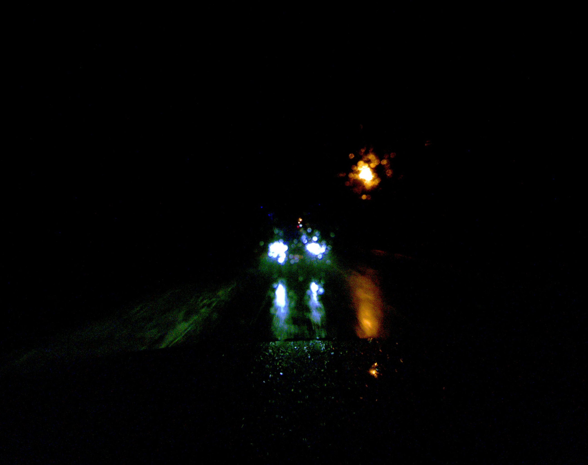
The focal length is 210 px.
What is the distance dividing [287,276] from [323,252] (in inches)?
335

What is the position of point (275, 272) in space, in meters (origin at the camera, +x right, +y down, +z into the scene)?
(-0.83, 1.57, 8.74)

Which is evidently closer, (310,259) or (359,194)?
(310,259)

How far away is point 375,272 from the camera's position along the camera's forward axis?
8015mm

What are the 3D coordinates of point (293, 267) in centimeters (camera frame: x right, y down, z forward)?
(-8, 142, 910)

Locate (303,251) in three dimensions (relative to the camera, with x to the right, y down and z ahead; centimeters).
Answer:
(36, 74, 896)

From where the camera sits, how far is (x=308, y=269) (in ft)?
28.7

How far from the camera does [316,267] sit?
9137 mm

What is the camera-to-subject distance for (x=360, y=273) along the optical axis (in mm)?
7866

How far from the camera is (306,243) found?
31.1 feet

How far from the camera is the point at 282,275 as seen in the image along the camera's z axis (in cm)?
816

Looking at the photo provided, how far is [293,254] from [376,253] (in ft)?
27.8

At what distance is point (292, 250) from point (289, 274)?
40.9 inches

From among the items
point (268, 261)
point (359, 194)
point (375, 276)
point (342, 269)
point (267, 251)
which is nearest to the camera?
point (375, 276)

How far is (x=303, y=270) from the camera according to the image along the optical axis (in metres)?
8.59

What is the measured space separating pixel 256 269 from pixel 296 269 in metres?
2.13

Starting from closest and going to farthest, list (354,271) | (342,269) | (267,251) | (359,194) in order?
(354,271) < (342,269) < (267,251) < (359,194)

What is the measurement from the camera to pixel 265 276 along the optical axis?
25.6 ft

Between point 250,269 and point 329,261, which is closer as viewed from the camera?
point 250,269

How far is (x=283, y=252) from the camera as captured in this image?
855cm

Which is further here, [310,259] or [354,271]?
[310,259]

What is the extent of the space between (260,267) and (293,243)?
2.44 m

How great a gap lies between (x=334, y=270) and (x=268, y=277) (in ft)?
8.92
